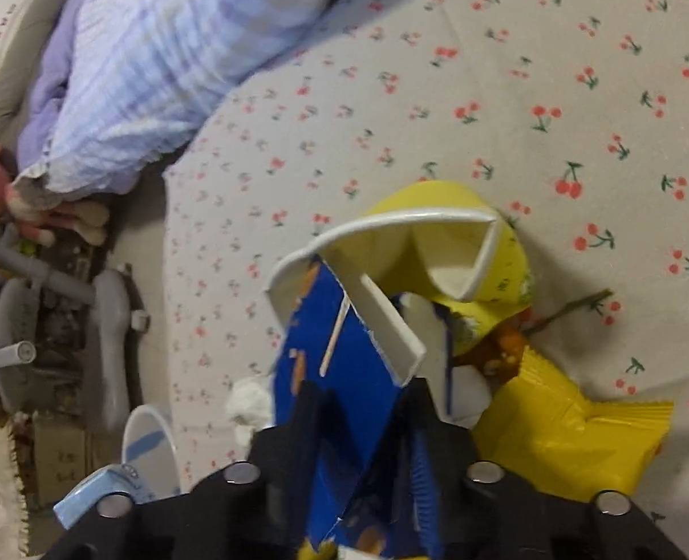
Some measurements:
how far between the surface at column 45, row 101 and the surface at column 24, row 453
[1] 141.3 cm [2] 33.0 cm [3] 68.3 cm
1

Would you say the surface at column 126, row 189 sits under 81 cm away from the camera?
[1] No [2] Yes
1

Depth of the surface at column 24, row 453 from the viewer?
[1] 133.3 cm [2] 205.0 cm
1

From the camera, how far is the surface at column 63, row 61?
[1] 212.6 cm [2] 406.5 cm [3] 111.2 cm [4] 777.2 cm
3

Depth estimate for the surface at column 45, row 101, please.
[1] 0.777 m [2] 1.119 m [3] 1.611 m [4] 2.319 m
2

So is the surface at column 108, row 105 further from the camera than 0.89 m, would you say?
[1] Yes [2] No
2

